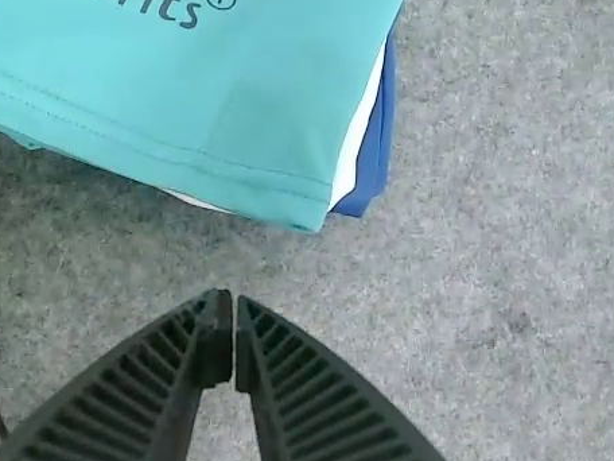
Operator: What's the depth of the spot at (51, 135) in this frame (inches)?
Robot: About 8.1 in.
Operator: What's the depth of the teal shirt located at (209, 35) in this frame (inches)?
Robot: About 8.8 in.
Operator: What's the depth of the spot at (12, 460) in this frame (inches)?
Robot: About 3.2 in.
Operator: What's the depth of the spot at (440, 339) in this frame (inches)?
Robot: About 12.1 in.
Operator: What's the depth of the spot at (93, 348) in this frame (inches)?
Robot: About 9.9 in.
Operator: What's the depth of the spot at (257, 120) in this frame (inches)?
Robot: About 8.6 in.
